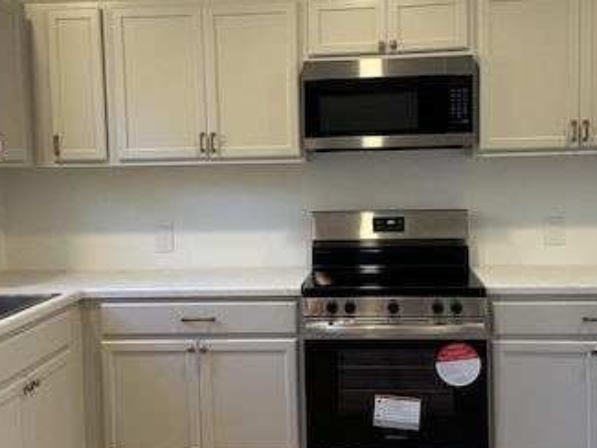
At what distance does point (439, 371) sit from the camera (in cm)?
293

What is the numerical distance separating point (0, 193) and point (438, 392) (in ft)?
7.69

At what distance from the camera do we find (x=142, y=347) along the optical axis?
3.10m

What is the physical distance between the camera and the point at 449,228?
135 inches

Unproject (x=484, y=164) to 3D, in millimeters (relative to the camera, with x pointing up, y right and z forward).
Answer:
(288, 891, 3457)

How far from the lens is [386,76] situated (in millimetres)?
3061

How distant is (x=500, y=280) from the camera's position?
3.07 m

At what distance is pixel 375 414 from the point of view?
297 centimetres

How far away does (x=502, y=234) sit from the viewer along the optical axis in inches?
137

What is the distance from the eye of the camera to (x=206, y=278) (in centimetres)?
329

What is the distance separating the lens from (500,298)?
2.95 m

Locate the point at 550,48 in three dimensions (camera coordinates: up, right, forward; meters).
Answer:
(0.76, 1.09, 3.09)

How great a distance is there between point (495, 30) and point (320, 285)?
4.39 feet

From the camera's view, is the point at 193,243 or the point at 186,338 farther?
the point at 193,243

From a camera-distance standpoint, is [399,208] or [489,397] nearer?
[489,397]

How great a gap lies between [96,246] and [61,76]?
34.8 inches

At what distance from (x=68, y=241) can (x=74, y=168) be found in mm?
405

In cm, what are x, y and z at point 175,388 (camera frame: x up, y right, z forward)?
(-70, -52, 310)

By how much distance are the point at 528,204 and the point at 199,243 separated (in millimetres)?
1620

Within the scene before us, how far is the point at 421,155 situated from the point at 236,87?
0.95 meters
